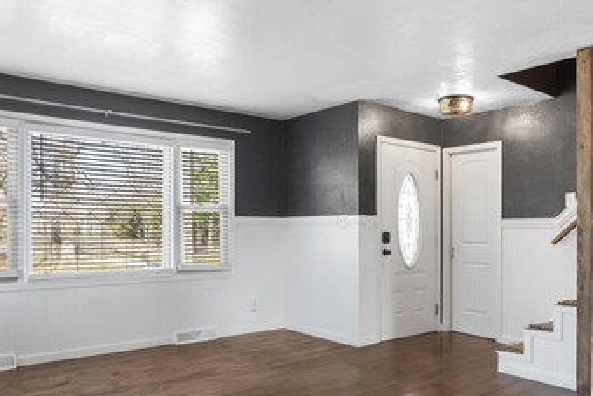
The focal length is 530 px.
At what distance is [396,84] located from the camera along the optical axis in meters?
4.93

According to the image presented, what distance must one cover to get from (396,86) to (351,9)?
1.78 meters

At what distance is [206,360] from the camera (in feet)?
15.9

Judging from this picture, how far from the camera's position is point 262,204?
6.26m

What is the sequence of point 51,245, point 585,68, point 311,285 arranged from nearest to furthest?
point 585,68 < point 51,245 < point 311,285

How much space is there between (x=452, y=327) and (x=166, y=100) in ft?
13.4

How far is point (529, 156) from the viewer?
5463mm

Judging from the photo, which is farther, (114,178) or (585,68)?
(114,178)

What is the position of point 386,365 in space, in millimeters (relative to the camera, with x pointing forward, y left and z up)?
(4595, -799, -1491)

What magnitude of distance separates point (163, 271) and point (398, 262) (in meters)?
2.51

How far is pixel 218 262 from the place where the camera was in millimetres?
5901

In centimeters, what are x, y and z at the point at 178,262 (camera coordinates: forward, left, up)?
(561, 124, -69)

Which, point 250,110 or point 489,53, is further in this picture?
point 250,110

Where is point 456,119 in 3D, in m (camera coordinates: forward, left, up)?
(6.22, -1.87, 0.90)

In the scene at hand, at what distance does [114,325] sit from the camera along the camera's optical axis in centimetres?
516

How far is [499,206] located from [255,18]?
11.6ft

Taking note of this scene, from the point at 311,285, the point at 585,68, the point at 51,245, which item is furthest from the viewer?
the point at 311,285

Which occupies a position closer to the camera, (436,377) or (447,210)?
(436,377)

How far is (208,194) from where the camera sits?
5890mm

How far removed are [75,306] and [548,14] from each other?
178 inches

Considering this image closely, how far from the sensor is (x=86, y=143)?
16.8 feet

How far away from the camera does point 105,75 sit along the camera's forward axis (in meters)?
4.76

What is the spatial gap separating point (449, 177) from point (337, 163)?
1462mm
